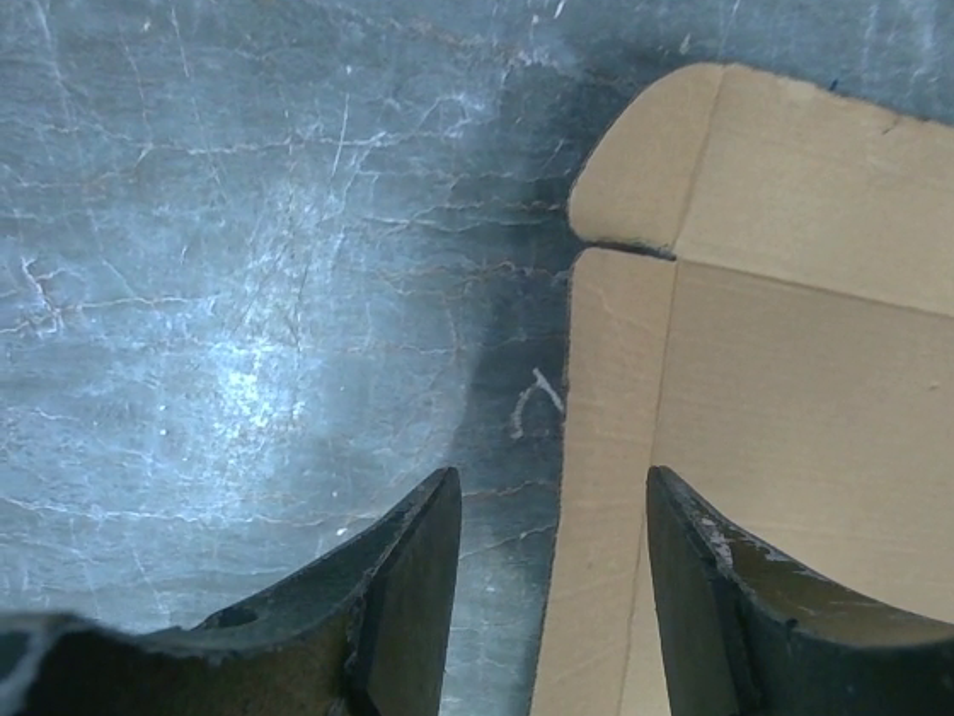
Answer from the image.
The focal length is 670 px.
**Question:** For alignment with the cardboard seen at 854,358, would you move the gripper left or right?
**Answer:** Right

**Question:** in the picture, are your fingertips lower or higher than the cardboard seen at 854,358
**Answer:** Lower

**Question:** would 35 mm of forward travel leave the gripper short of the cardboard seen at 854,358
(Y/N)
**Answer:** Y

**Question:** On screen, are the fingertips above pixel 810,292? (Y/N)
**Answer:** N

